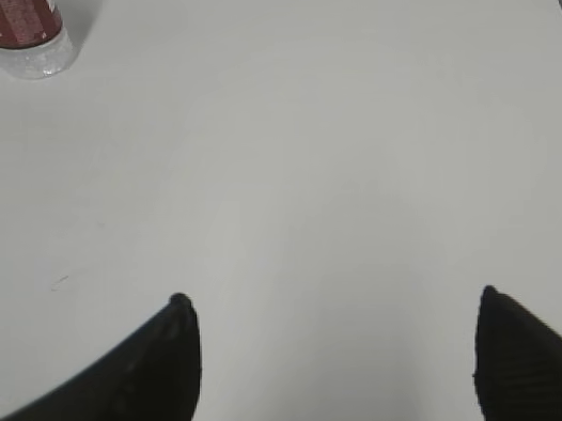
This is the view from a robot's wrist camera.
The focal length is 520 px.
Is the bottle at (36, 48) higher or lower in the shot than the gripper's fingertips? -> In the shot, the bottle at (36, 48) appears higher than the gripper's fingertips.
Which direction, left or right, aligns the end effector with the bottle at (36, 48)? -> Confirmed: left.
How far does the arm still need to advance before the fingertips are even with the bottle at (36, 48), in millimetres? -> Still 363 millimetres.
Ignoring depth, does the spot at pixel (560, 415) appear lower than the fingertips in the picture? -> Yes.
